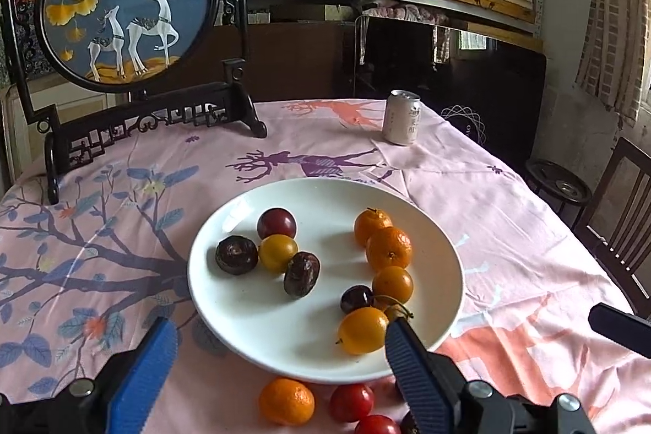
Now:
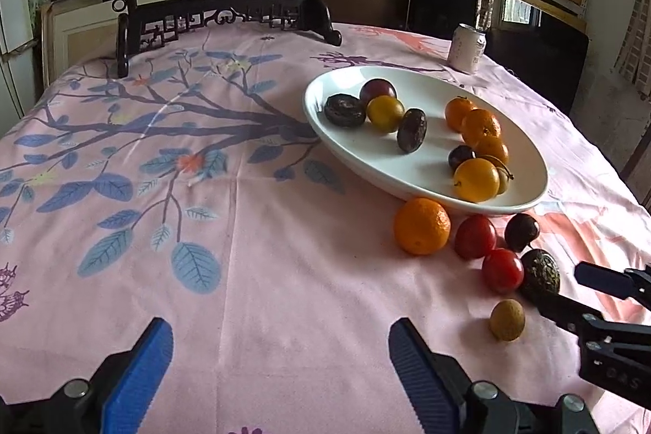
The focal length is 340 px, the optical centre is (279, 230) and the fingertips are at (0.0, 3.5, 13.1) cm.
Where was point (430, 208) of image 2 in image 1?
[288, 390]
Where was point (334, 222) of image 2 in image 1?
[211, 393]
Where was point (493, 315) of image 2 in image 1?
out of view
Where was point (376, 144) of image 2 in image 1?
[266, 291]
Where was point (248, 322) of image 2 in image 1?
out of view
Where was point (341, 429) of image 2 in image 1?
out of view
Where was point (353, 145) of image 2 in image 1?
[240, 298]
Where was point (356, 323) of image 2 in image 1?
out of view
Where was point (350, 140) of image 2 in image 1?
[237, 291]
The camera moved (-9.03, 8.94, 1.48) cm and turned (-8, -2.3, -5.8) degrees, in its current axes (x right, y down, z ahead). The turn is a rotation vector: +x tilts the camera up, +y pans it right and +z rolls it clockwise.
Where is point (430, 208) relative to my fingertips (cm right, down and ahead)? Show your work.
Match in image 1: (288, 390)
Lens distortion: too large to triangulate
Estimated depth ≈ 19.8 cm
Right of the camera ≈ 9.5 cm
Down from the camera ≈ -1.4 cm
Offset = (right, down, depth) − fingertips = (9.5, -1.4, 19.8) − (0.0, 3.5, 13.1) = (9.5, -4.9, 6.7) cm
If I closed now, would that point be between the fingertips? no
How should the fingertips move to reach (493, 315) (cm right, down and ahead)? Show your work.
Match in image 1: out of view, so can't triangulate
Estimated depth ≈ 17.3 cm
Right of the camera ≈ 13.1 cm
Down from the camera ≈ 5.2 cm
Offset = (right, down, depth) − fingertips = (13.1, 5.2, 17.3) − (0.0, 3.5, 13.1) = (13.1, 1.7, 4.2) cm
If I closed now, would that point be between the fingertips? no
